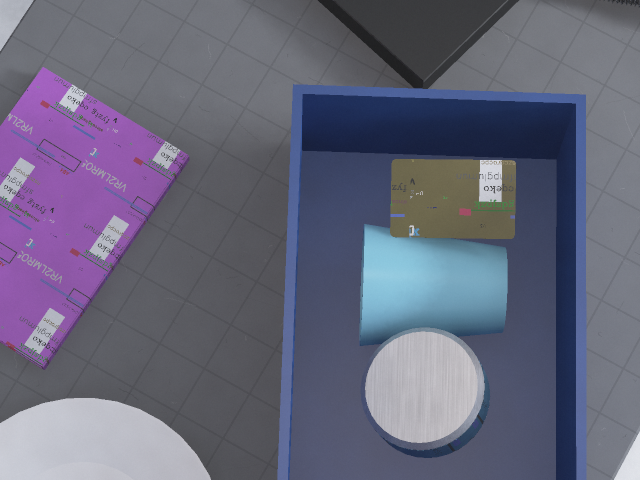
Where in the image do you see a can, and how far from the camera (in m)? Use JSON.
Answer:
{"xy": [425, 392], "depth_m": 1.476}

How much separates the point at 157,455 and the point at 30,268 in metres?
0.17

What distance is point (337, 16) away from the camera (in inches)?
64.42

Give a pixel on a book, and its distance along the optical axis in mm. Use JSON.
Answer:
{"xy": [69, 207], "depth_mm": 1584}

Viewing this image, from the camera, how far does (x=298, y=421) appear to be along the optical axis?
1.55m

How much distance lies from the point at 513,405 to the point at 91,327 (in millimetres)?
306

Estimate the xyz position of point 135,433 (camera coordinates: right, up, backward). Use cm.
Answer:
(-12.9, -13.5, -153.2)

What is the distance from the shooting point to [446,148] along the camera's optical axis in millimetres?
1591

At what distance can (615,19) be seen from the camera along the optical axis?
164.3cm

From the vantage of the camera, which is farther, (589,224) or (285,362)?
(589,224)

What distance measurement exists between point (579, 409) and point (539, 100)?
8.51 inches

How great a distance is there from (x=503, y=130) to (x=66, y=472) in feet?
1.28

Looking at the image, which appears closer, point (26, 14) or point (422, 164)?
point (422, 164)

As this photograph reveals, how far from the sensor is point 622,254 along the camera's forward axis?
5.214ft

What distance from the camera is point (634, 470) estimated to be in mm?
2483

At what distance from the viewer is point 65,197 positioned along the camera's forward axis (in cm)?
158.7

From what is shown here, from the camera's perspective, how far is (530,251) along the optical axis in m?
1.59

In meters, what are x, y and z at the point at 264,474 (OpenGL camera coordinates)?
(-0.039, -0.165, -1.539)

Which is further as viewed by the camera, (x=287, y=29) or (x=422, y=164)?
(x=287, y=29)
